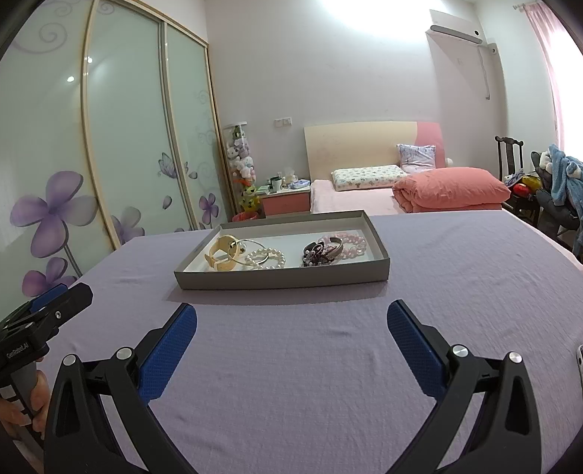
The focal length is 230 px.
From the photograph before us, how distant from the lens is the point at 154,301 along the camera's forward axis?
32.6 cm

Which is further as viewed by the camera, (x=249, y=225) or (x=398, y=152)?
(x=398, y=152)

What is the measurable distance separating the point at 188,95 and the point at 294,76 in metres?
1.072

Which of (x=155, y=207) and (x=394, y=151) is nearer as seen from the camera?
(x=155, y=207)

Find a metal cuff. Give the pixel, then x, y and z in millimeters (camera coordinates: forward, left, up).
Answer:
(323, 253), at (376, -52, -27)

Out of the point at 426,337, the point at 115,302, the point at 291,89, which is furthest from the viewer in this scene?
the point at 291,89

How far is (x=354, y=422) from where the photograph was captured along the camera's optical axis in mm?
134

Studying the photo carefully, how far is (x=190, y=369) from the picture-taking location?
0.202 m

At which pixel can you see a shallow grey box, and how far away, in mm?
[282,281], 315 mm

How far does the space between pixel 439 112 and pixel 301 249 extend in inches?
100.77

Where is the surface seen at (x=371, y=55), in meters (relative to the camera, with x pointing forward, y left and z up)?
(1.726, -0.829, 1.891)

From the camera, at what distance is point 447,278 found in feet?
0.889

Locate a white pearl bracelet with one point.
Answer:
(266, 258)

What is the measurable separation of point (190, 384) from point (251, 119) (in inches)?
95.84

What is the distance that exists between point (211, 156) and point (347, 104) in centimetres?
145.6

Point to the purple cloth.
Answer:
(460, 275)

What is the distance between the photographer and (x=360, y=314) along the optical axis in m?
0.251

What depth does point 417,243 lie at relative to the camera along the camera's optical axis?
0.376 meters

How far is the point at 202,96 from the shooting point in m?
1.852

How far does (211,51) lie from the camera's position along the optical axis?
6.036 ft

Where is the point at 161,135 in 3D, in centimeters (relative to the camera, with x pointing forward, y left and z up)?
(134.1, 92.8, 72.4)

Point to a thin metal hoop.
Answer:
(252,243)

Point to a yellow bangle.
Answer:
(224,253)
